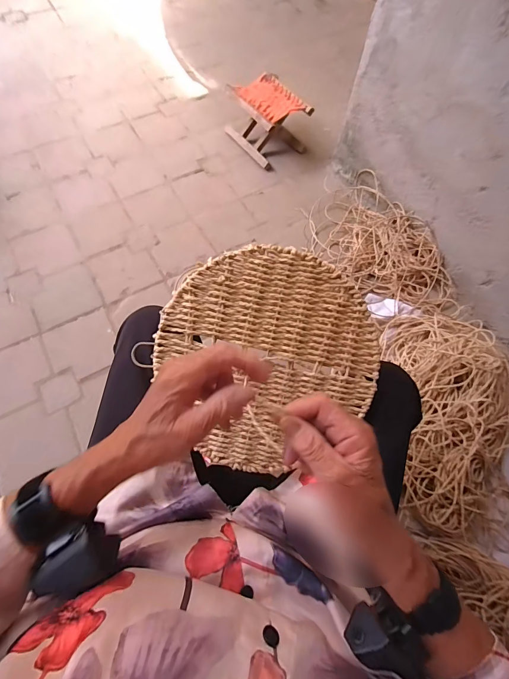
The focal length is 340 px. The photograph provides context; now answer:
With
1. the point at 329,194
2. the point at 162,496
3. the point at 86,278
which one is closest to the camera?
the point at 162,496

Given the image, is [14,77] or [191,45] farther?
[191,45]

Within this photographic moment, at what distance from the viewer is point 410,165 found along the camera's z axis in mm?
1124

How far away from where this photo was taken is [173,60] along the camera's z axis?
5.577 feet

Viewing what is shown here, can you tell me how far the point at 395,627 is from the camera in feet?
0.852

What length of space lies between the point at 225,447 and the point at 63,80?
2.012 meters

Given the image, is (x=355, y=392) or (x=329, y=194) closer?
(x=355, y=392)

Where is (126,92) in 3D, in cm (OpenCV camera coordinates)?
(-60.5, -116.8, 158.9)

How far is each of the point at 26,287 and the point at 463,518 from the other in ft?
4.631

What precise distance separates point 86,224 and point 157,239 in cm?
27.5

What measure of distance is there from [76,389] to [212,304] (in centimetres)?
72.9

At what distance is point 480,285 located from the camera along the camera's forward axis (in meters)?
1.109

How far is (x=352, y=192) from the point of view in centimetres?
132.0

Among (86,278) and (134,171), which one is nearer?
(86,278)

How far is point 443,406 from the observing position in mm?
926

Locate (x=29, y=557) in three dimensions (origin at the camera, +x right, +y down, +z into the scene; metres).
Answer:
(-0.182, 0.177, 0.272)

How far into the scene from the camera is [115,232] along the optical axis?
48.03 inches

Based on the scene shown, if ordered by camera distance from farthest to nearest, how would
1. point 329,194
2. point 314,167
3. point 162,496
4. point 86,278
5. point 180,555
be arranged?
1. point 314,167
2. point 329,194
3. point 86,278
4. point 162,496
5. point 180,555

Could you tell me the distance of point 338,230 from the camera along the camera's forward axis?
1.292m

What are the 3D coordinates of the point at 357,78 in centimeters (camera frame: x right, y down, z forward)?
(34.8, -88.5, 113.8)

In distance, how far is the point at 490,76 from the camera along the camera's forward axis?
810 millimetres

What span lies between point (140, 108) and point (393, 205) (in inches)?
47.66

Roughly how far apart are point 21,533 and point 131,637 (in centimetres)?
12.1
